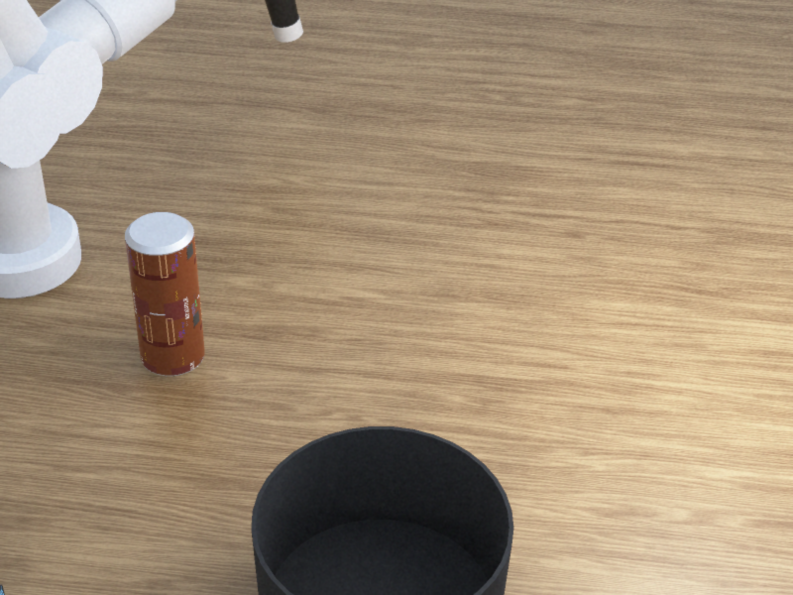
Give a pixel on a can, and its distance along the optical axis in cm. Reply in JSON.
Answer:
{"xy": [166, 293], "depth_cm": 106.4}

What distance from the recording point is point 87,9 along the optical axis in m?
1.162

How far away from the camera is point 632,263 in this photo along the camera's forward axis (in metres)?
1.255

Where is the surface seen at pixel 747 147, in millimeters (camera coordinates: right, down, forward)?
(361, -154, 1408)

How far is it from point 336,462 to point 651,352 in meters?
0.334

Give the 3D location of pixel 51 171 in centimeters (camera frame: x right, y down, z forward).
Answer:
(-33.9, -12.4, 134.7)

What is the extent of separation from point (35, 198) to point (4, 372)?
153 millimetres

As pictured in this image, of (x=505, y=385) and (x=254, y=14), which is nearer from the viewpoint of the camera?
(x=505, y=385)

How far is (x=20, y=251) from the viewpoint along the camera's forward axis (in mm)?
1189

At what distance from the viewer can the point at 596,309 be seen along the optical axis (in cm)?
120.3

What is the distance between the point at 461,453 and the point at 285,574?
15.4 centimetres

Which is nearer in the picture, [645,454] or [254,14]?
[645,454]

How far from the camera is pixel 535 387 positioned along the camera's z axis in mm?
1126

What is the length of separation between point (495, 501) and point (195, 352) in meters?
0.317

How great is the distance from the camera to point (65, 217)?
4.038 ft

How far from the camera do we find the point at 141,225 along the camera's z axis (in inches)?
41.75

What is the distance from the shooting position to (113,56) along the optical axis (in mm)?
1196
